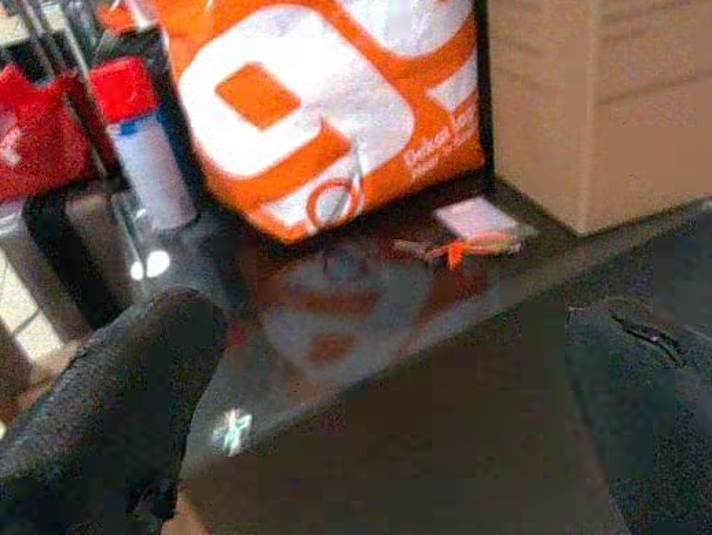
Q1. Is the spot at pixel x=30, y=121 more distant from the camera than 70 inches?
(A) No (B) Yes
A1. A

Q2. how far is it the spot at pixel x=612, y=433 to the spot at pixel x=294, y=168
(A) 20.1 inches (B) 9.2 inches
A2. A

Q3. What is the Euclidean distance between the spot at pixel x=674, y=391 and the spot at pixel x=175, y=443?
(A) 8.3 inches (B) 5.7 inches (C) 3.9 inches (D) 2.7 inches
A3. D

